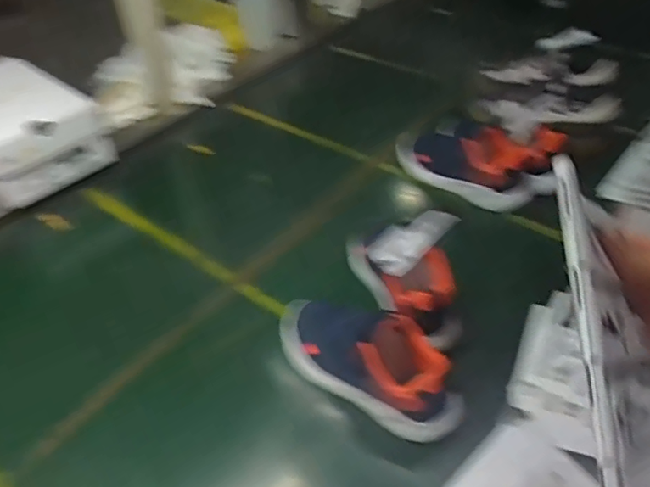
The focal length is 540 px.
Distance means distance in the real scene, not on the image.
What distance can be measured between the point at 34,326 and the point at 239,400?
326 millimetres

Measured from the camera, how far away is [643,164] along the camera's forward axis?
56.4 cm

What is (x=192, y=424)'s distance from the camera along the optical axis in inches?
32.48

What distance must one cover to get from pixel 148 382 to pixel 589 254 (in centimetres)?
72.9

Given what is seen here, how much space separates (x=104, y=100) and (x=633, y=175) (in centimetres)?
96.4

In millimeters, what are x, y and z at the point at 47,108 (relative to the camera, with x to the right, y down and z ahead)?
(-439, -214, 853)

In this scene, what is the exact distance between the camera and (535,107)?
0.906 meters

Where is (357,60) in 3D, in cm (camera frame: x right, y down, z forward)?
(6.3, -35.1, 103.5)

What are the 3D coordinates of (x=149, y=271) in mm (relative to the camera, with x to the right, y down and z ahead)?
(-274, 43, 842)

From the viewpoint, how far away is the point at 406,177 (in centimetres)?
91.0

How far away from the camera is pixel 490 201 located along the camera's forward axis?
31.97 inches

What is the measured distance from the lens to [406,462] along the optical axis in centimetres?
54.1

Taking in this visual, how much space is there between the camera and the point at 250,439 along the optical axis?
0.816 m

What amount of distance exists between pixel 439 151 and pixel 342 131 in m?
0.223

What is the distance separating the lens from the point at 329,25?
1341 millimetres

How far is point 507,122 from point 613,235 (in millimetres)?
530

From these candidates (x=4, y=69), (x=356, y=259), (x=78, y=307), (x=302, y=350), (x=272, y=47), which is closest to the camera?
(x=302, y=350)

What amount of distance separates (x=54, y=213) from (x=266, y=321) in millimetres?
382

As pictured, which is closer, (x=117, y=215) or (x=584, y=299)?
(x=584, y=299)

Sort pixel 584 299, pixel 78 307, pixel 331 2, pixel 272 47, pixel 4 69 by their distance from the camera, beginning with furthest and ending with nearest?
pixel 331 2, pixel 272 47, pixel 4 69, pixel 78 307, pixel 584 299

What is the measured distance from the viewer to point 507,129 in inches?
32.85

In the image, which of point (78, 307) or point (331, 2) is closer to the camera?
point (78, 307)
